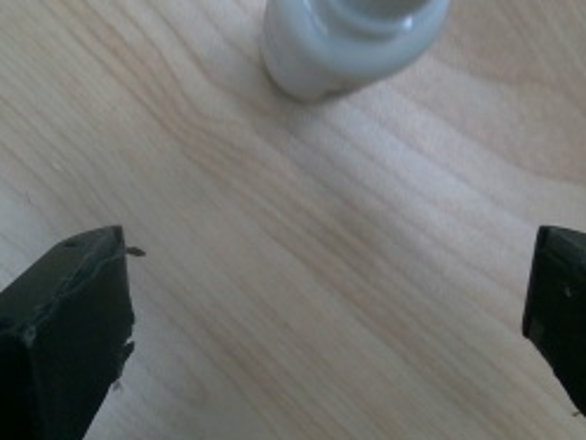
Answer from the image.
Would the wood table at x=24, y=121 be more than 0.078 m from the camera in this shot?
a. Yes
b. No
a
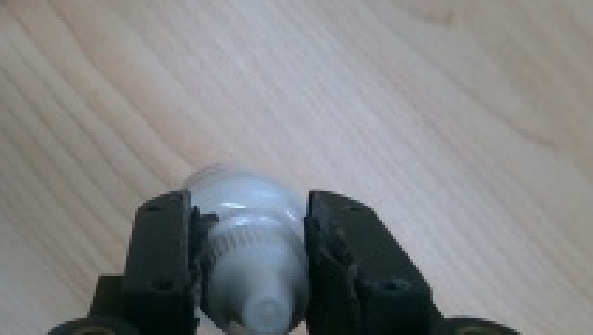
Would the small white bottle at x=251, y=254 be more than 0.2 m from the camera in this shot?
a. Yes
b. No
b
